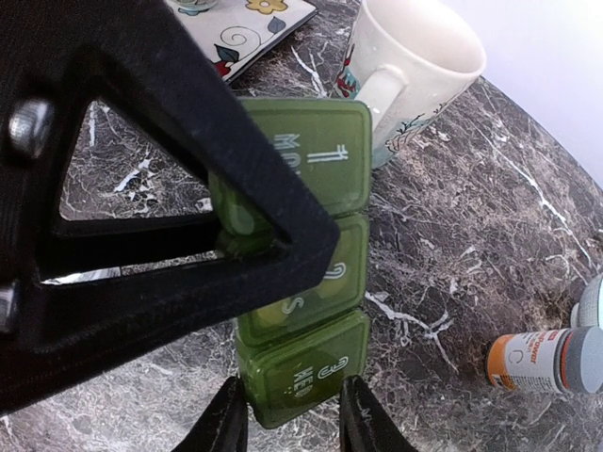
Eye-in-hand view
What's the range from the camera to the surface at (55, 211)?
Its depth is about 6.5 cm.
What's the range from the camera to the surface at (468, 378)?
Its depth is about 24.0 cm.
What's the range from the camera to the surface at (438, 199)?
Its depth is about 29.0 cm.
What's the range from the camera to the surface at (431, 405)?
Its depth is about 22.7 cm.
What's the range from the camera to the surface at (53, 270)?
Its depth is about 6.6 cm.
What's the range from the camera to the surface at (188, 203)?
Its depth is about 24.3 cm.
